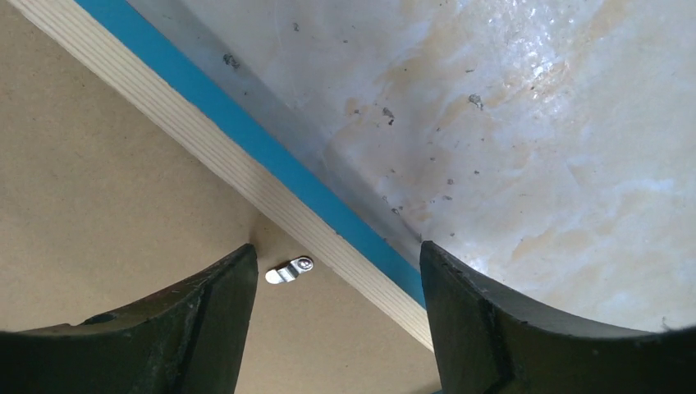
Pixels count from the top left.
is the small metal clip on the gripper's right side
no
